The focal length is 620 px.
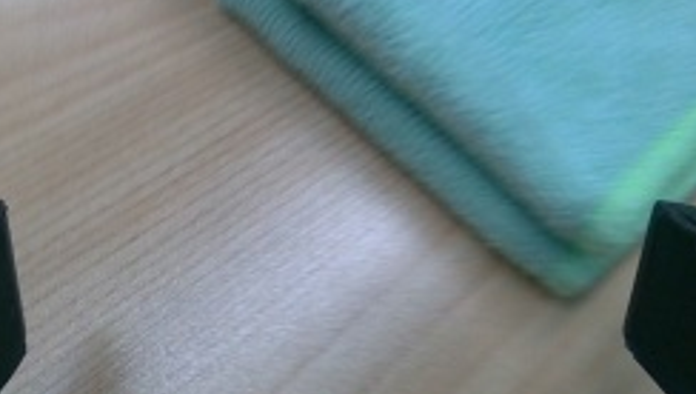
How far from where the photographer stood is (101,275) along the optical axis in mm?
118

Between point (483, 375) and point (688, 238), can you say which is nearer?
point (688, 238)

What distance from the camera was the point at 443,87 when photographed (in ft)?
0.41

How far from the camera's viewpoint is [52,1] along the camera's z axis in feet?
0.49

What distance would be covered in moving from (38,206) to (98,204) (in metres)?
0.01

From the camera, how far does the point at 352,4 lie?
0.428ft

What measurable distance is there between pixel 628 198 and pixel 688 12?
5.6cm

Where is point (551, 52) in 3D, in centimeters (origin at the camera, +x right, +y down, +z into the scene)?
(4.2, -3.0, 13.6)

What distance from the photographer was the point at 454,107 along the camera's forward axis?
126 mm

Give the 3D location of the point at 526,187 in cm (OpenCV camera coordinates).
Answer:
(3.4, -0.2, 12.2)

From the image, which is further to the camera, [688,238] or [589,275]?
[589,275]

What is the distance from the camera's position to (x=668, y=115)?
136mm

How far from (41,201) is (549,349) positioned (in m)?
0.11

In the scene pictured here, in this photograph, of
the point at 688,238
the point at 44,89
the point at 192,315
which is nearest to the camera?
the point at 688,238

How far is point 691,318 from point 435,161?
0.06 metres

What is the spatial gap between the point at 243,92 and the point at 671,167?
0.09m

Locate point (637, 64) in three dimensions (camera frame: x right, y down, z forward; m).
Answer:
(0.061, -0.028, 0.141)

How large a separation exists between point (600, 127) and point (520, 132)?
0.02 meters

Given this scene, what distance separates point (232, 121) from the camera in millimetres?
138

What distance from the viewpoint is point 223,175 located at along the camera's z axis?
0.13 meters

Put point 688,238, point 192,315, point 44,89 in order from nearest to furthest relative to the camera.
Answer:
point 688,238 → point 192,315 → point 44,89

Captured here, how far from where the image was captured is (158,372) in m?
0.11

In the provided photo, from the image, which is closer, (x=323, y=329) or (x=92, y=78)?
(x=323, y=329)
